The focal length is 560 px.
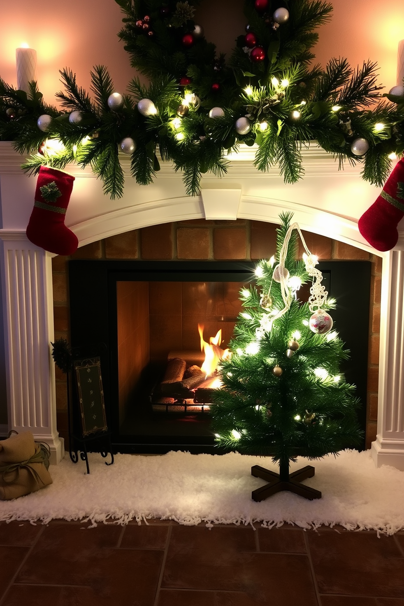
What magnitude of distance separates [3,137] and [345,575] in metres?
2.08

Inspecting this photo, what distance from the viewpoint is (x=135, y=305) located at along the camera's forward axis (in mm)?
2846

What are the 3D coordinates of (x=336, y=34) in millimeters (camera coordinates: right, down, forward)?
(570, -1135, 2368)

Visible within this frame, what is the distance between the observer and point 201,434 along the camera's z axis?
278 cm

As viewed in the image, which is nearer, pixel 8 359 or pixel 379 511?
pixel 379 511

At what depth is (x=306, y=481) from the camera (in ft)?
8.00

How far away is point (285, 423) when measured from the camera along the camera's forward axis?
7.19ft

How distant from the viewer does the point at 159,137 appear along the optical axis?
2.11 m

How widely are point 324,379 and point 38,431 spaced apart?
1352 mm

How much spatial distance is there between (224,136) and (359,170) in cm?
68

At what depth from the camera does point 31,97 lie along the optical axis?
7.48 feet

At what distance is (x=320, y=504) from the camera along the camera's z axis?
2.26m

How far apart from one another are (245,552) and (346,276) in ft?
4.18

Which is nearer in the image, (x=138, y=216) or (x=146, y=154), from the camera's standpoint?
(x=146, y=154)

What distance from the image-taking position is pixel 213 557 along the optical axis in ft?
6.42

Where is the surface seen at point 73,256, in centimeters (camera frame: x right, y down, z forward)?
(-61, -22, 264)

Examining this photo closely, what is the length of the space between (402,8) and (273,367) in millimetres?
1589

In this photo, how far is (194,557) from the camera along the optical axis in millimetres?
1961

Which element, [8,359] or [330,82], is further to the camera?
[8,359]

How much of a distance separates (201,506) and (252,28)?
1.93 meters

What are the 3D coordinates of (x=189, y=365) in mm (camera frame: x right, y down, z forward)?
(-64, 330, 2935)
